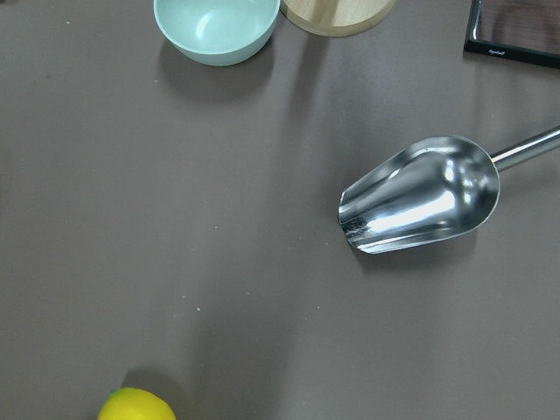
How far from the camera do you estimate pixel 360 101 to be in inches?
17.50

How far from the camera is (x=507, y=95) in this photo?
434 millimetres

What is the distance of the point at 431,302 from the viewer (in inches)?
15.22

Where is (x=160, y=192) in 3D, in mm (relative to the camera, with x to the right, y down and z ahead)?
(-129, -17, 432)

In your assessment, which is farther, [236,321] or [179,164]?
[179,164]

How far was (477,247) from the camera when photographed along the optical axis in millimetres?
396

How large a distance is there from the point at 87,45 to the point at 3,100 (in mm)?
116

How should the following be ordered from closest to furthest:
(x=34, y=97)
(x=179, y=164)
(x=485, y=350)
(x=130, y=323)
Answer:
1. (x=485, y=350)
2. (x=130, y=323)
3. (x=179, y=164)
4. (x=34, y=97)

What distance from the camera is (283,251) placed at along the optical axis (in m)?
0.408

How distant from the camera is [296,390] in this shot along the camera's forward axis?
37.4cm

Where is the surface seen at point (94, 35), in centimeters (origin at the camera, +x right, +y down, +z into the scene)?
(-22.5, -21.0, 48.8)

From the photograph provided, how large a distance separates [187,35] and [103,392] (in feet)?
1.259

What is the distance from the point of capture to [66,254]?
421mm

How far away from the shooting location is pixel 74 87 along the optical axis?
0.471 m

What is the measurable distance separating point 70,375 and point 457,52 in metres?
0.526

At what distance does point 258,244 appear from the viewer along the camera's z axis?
16.20 inches

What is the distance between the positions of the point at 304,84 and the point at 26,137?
321mm

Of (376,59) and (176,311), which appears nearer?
(176,311)

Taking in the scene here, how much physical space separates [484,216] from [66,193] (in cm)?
42.2

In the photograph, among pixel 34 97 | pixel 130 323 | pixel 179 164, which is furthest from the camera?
pixel 34 97

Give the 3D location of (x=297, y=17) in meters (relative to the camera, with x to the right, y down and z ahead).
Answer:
(0.018, -0.221, 0.468)

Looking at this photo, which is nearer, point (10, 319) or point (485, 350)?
point (485, 350)

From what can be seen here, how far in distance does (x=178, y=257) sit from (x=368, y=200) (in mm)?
200
